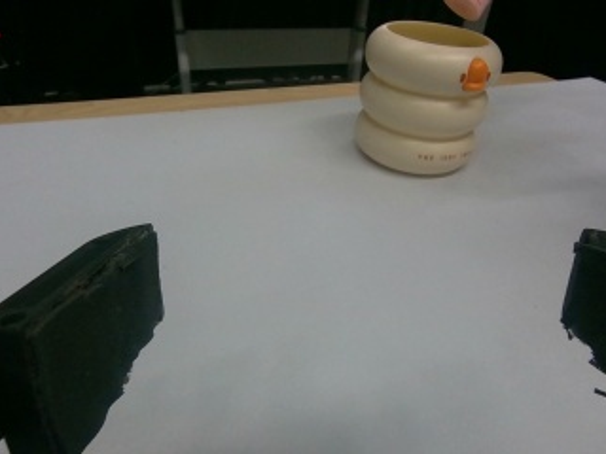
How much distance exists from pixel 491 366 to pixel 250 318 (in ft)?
0.39

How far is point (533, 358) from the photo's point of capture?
0.637 feet

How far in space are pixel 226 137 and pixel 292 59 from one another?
1.58 meters

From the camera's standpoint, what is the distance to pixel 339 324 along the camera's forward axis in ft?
0.68

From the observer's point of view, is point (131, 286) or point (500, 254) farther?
point (500, 254)

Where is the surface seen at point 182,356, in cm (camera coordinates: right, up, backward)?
(-5.4, -5.9, -18.8)

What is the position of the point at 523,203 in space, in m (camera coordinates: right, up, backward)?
(0.169, 0.018, -0.306)

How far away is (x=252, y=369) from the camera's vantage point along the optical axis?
184mm

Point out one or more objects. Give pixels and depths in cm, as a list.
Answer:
- holder (425,93): 28.7 cm

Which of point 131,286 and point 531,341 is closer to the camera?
point 131,286

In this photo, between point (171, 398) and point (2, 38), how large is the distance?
178.9cm

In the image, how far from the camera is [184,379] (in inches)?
7.06

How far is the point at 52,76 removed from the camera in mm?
1563

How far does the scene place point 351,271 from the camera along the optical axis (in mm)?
237

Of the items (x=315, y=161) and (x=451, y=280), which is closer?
(x=451, y=280)

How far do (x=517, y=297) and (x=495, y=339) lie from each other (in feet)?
0.12

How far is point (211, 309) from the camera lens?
0.691 feet

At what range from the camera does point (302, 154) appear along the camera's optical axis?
348 millimetres
